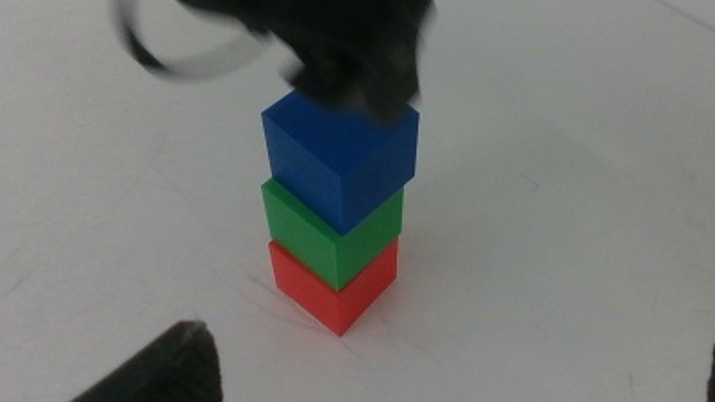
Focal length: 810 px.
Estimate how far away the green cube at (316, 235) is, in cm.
42.2
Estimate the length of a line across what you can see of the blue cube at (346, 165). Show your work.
Physical size ≈ 6.8 cm
Endpoints: (268, 155), (411, 175)
Size in pixels = √((411 - 268)² + (175 - 155)²) = 144 px
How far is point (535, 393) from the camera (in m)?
0.452
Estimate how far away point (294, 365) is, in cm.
45.1
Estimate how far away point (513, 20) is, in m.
0.611
